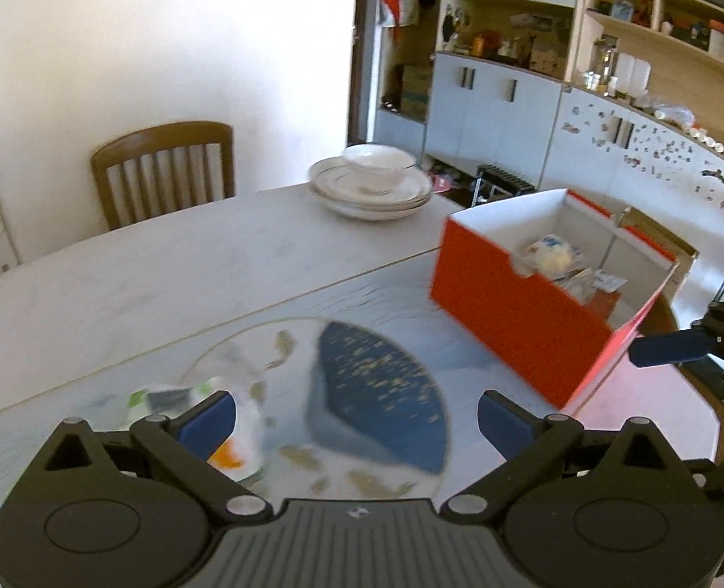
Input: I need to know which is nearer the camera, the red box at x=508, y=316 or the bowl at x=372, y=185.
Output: red box
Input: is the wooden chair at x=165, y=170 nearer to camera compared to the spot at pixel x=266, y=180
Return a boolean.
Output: true
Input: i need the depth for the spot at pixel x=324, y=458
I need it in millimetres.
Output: 260
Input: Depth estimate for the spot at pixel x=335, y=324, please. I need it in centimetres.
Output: 37.5
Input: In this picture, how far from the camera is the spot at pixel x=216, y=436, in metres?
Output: 0.114
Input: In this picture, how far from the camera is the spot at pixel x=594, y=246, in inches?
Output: 19.1
